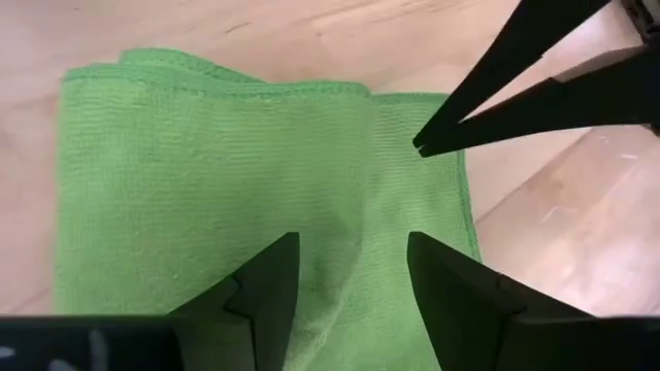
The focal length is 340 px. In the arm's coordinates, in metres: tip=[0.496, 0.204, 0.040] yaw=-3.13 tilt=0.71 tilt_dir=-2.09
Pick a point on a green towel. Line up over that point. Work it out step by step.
Green towel: pixel (213, 160)
Where the gripper would land: (315, 251)
Gap right in the image ≈ -0.045 m
Gap up in the image ≈ 0.032 m
Image right, in the arm's axes = (cos(yaw), sin(yaw)) = (cos(-3.13), sin(-3.13)) = (-1.000, -0.012)
Image up, in the arm's axes = (-sin(yaw), cos(yaw)) = (0.012, -1.000)
Move = gap right × image right + gap up × image up = -0.045 × (-1.000, -0.012) + 0.032 × (0.012, -1.000) = (0.045, -0.031) m
Goal = tip + move = (0.496, 0.204) + (0.045, -0.031) = (0.541, 0.173) m
Length of the move = √(0.045² + (-0.031)²) = 0.055 m
Lined up before moving (within 0.02 m)? 0.055 ≥ 0.02, so no
